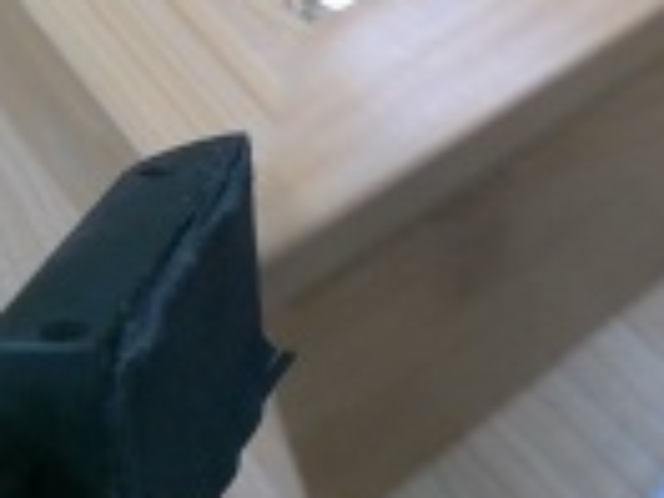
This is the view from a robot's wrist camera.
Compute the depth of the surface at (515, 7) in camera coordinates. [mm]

124 millimetres

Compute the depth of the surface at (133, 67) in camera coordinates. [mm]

123 millimetres

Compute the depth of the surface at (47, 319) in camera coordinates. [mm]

70 millimetres

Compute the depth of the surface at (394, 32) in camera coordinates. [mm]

124 millimetres

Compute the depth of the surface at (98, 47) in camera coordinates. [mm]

125 millimetres

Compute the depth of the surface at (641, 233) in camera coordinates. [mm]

176 millimetres

